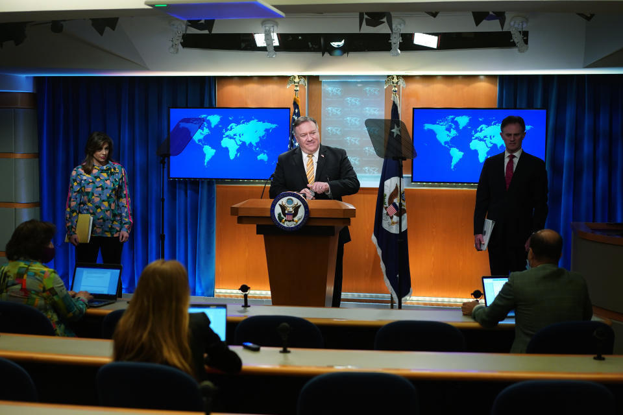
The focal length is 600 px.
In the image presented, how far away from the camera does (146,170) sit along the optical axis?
23.0 feet

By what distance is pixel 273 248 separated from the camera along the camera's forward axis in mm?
4188

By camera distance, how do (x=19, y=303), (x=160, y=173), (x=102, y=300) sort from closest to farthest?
(x=19, y=303)
(x=102, y=300)
(x=160, y=173)

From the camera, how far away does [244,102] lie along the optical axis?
6.78 metres

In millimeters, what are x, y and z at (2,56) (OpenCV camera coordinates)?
(-3241, -1588, 6316)

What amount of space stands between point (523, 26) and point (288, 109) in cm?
247

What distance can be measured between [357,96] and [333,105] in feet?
0.91

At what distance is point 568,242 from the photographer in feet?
20.8

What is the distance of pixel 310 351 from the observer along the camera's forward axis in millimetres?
2654

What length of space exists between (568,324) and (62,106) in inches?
243

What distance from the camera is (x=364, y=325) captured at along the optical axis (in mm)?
3393

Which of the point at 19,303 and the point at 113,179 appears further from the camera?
the point at 113,179

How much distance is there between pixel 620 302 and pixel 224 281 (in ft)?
13.5

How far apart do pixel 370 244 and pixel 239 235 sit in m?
1.50

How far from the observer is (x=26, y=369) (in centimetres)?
273

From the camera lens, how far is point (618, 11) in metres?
3.64

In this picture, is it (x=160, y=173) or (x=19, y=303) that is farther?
(x=160, y=173)

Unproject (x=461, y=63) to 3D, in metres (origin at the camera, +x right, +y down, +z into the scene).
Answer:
(1.53, -1.47, 6.14)

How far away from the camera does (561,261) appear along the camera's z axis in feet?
21.3

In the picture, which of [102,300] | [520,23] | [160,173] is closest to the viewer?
[102,300]

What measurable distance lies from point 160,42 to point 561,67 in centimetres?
406

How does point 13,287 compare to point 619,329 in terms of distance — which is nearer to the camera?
point 13,287

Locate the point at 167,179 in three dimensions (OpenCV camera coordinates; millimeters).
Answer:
(-1663, -318, 6941)
